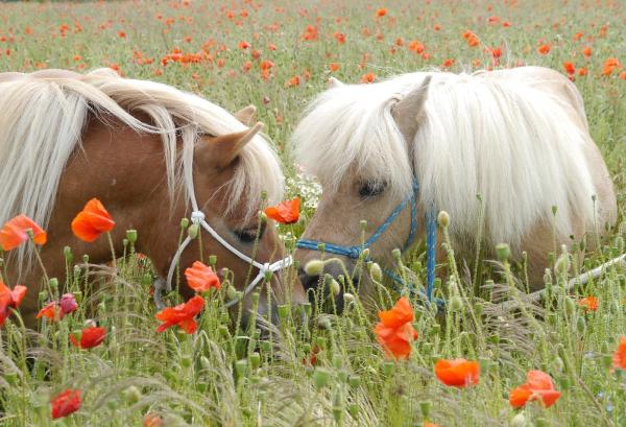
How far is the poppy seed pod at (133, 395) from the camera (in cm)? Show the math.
Edge pixels: (133, 385), (133, 404)
Real size ~ 4.0 cm
Size in the image = 404 - 385 = 19 px
Focal length ~ 800 px
Distance = focal length * real size / size in the image = 800 * 4.0 / 19 = 168.4 cm
